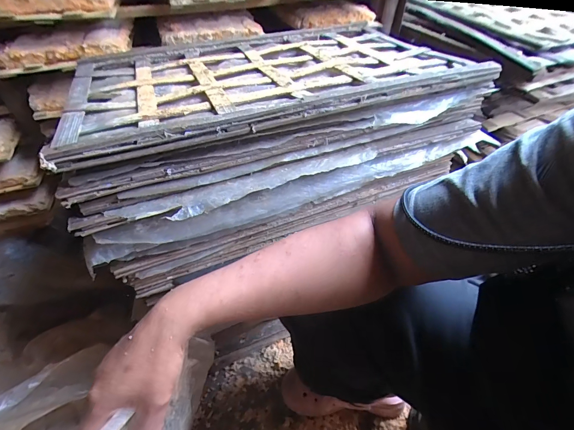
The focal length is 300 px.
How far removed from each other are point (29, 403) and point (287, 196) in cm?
58.5

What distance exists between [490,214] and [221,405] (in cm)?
67.1

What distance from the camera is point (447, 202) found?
0.824 ft

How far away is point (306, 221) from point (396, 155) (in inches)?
6.24

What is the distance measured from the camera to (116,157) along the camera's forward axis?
11.48 inches

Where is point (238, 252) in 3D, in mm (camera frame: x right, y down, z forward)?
(-70, 55, 441)

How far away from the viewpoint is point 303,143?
1.192 ft

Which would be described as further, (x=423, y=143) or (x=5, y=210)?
(x=5, y=210)

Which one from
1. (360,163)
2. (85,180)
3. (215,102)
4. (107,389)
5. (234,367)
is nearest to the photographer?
(107,389)

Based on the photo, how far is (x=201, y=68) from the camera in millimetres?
474

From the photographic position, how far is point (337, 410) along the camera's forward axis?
647mm

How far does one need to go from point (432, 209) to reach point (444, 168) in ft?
1.037

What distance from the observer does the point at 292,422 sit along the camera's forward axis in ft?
2.094

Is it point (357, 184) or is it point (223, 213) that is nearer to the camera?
point (223, 213)

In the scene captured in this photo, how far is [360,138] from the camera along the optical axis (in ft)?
1.277

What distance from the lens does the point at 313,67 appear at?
1.545 ft

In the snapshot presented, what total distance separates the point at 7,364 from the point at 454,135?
3.074 feet

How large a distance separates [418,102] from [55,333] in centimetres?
80.7

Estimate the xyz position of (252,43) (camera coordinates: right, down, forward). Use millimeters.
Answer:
(-68, -341, 605)

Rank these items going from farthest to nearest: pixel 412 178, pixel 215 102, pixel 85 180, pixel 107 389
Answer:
pixel 412 178, pixel 215 102, pixel 85 180, pixel 107 389

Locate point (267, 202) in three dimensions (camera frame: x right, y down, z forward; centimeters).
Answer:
(-2.5, -1.6, 39.1)

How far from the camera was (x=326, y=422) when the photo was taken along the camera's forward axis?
642 mm

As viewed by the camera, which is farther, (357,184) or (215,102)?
(357,184)
